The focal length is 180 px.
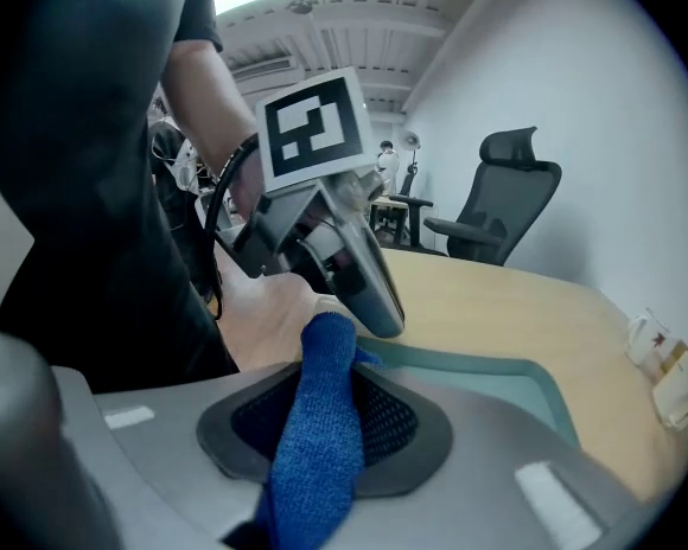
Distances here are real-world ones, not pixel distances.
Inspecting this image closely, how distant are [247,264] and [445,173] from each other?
2.278 meters

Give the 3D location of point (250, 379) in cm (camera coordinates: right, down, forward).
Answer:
(-4.1, 4.8, 6.8)

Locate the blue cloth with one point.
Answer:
(309, 464)

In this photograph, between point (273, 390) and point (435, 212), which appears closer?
point (273, 390)

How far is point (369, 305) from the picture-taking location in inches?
4.98

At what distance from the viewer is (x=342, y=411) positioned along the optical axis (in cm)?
7.0

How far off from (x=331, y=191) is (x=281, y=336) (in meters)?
1.062

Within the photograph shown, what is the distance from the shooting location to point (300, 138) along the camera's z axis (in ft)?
0.259

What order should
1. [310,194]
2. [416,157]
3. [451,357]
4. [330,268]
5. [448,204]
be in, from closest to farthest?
[310,194] < [330,268] < [451,357] < [448,204] < [416,157]

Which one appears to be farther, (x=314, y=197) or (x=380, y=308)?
(x=380, y=308)

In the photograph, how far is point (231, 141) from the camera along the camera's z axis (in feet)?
0.338

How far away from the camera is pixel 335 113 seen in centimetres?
7.3

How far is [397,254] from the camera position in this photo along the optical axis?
360 millimetres

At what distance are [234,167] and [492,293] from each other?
0.383 meters

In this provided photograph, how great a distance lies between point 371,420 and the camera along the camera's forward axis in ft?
0.229

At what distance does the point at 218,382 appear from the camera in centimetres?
6.0

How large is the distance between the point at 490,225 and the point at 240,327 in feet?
4.760

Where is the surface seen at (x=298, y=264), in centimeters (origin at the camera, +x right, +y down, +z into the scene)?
(-3.7, -0.8, 14.2)
